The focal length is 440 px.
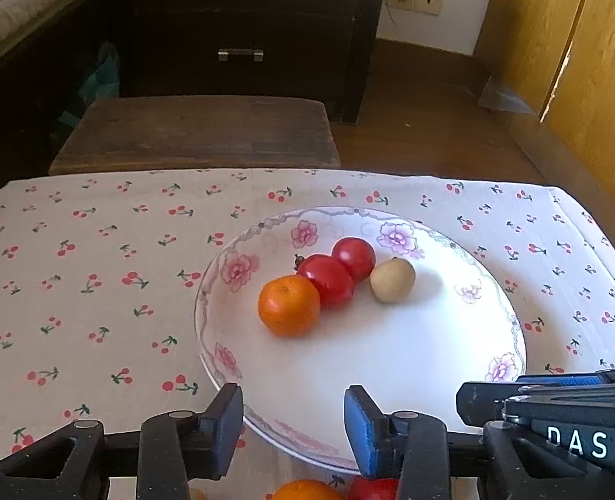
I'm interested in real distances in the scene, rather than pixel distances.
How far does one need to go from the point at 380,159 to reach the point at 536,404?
855 mm

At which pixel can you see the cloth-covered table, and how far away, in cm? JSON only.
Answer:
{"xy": [64, 309], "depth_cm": 24.5}

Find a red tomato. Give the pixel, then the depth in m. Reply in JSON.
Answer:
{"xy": [372, 496], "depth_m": 0.165}

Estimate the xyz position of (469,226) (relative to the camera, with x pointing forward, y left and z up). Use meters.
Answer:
(0.360, -0.139, 0.023)

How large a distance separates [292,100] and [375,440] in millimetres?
455

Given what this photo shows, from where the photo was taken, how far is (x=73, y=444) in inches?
3.12

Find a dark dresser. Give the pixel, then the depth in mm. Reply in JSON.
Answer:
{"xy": [239, 4], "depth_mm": 772}

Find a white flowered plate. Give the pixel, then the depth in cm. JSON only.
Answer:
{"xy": [386, 355], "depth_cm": 24.6}

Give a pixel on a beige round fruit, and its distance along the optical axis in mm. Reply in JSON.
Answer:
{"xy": [393, 280], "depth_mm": 264}

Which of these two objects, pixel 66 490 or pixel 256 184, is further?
pixel 256 184

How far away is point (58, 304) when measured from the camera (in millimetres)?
247

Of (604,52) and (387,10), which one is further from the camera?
(387,10)

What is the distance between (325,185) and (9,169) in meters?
0.380

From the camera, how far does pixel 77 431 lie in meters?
0.083

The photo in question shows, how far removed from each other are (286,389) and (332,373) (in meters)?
0.029

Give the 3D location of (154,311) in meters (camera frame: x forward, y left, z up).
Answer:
(0.256, 0.094, -0.037)

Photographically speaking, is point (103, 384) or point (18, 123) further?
point (18, 123)

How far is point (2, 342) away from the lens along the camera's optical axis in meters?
0.216

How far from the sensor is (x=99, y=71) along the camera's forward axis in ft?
2.363

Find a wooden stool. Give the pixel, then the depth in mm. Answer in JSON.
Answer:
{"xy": [193, 133], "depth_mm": 419}

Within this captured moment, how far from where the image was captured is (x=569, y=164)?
34.60 inches

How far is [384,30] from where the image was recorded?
1.210 meters

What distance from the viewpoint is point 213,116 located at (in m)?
0.447
